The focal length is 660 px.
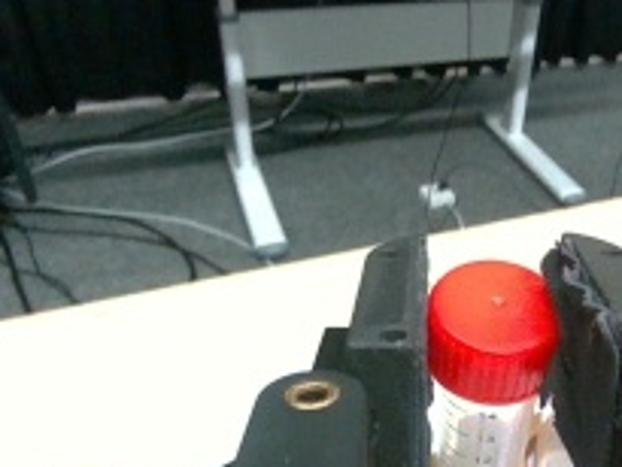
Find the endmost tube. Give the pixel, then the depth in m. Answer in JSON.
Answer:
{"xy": [486, 407], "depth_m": 0.088}

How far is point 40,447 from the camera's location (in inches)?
11.32

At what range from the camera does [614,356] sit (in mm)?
68

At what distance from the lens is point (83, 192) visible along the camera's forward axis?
168.9 cm

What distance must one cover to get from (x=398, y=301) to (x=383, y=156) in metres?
1.73

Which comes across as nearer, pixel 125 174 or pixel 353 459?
pixel 353 459

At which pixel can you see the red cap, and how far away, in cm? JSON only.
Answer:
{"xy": [486, 325], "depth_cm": 8.8}

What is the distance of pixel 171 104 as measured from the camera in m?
2.07

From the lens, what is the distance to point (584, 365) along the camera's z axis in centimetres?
7.8

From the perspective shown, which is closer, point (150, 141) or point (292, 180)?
point (292, 180)

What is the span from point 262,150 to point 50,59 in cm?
60.3

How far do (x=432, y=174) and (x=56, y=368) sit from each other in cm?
145.1

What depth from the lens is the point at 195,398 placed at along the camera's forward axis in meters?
0.29

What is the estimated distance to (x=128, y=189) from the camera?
1.69 m

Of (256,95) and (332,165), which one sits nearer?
(332,165)

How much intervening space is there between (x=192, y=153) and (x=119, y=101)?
35.1cm

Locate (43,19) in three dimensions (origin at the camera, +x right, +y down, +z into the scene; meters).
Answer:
(-0.668, -0.545, 1.869)

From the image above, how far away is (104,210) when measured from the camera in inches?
63.28

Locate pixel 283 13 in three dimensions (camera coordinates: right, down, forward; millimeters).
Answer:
(-54, -499, 1564)
